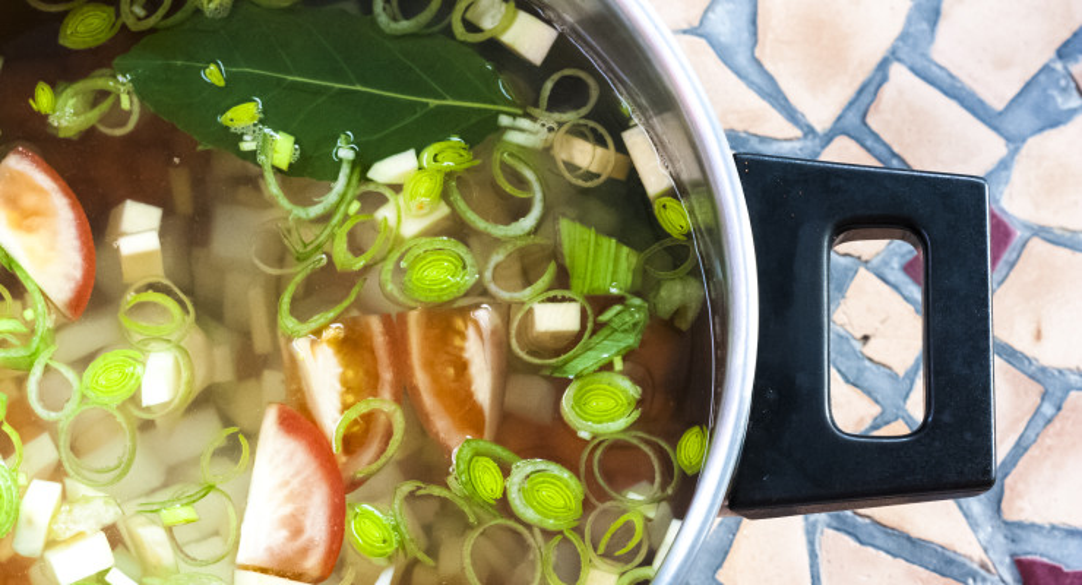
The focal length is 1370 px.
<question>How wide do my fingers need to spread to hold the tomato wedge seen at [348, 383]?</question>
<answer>2 cm</answer>
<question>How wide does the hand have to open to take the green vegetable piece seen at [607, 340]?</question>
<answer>1 cm</answer>
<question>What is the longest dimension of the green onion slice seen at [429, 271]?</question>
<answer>2 cm</answer>
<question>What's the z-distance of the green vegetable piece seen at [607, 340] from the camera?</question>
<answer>32 cm</answer>
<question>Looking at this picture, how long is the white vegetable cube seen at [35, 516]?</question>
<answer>2 cm</answer>
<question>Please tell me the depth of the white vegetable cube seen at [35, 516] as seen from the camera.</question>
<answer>32 cm</answer>
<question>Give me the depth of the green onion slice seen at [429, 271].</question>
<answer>32 cm</answer>
